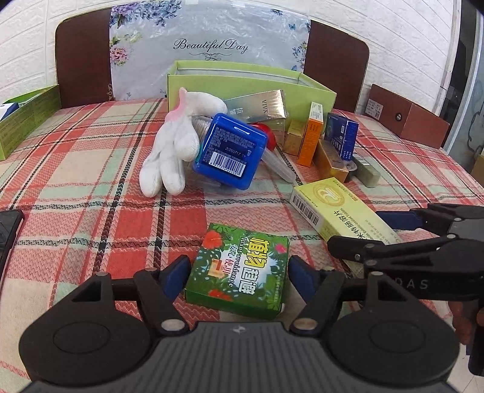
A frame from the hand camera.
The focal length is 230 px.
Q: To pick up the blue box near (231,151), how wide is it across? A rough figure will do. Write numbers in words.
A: two inches
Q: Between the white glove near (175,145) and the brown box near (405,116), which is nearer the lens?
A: the white glove
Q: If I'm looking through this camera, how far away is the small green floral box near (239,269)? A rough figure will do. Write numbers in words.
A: five inches
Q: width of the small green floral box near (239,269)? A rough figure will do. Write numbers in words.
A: two inches
